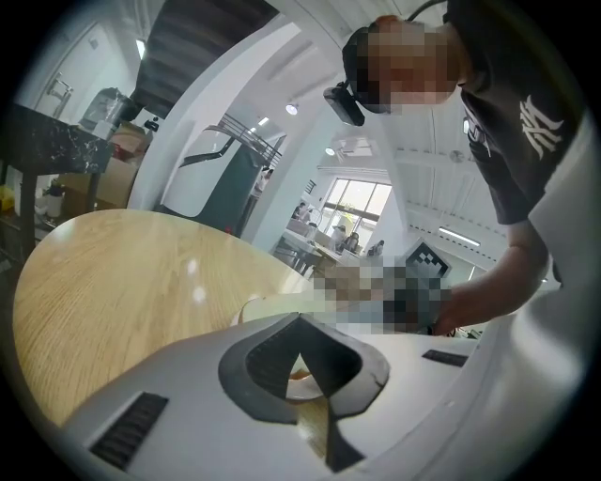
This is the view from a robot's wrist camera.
Find the distance between the spot at pixel [376, 193] and the camera.
Answer: 563 cm
Find the distance between the spot at pixel [206, 192] and the camera.
Answer: 98 cm
Find the distance between the spot at pixel [298, 260] and the camera.
Answer: 99 cm
Find the distance between the spot at pixel [400, 186] and the camera.
Answer: 251 cm
Find the distance between the spot at pixel [416, 137] and the camera.
Answer: 145 cm
Find the distance between the spot at pixel [340, 178] and the camera.
Answer: 681 cm
Please compute the straight-line distance between the spot at pixel [400, 186] and the spot at pixel [408, 179].
Answer: 25 cm
depth of the spot at pixel [408, 179]
Answer: 242 cm
